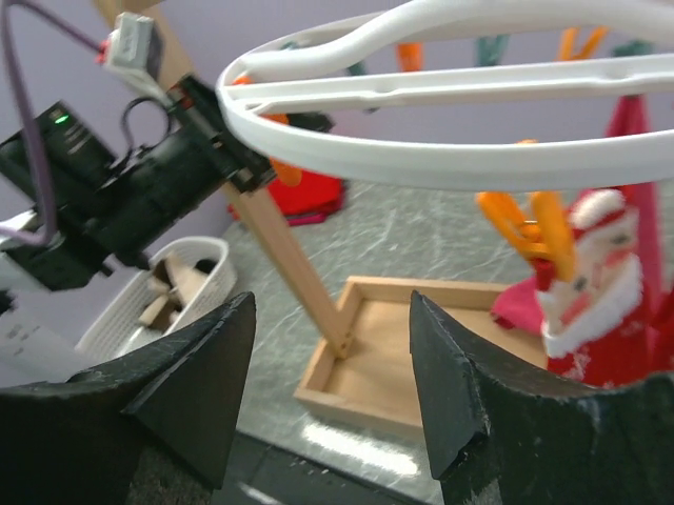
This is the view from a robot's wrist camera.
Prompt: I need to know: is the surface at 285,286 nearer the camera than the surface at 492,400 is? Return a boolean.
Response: false

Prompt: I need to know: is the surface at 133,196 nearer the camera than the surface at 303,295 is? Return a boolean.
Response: true

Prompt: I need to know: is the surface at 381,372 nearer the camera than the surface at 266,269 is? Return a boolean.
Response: true

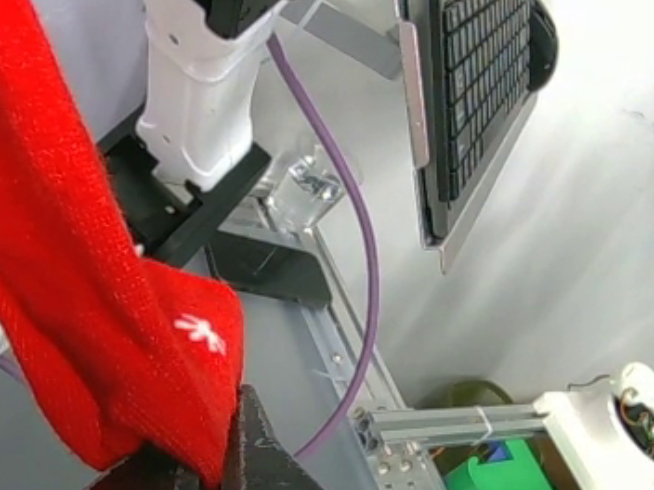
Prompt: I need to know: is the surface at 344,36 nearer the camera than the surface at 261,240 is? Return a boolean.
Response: true

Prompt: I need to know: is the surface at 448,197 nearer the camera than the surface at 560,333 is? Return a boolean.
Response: true

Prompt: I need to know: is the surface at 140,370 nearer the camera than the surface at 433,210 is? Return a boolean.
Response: true

